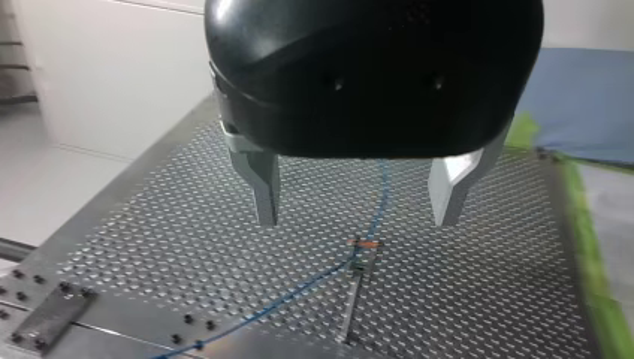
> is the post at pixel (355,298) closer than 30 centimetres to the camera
No
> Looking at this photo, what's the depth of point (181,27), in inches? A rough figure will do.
62 inches
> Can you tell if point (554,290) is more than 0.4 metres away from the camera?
Yes
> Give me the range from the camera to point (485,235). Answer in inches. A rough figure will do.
30 inches
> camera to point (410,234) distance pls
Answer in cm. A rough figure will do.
75 centimetres
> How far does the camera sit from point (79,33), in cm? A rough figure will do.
167 centimetres
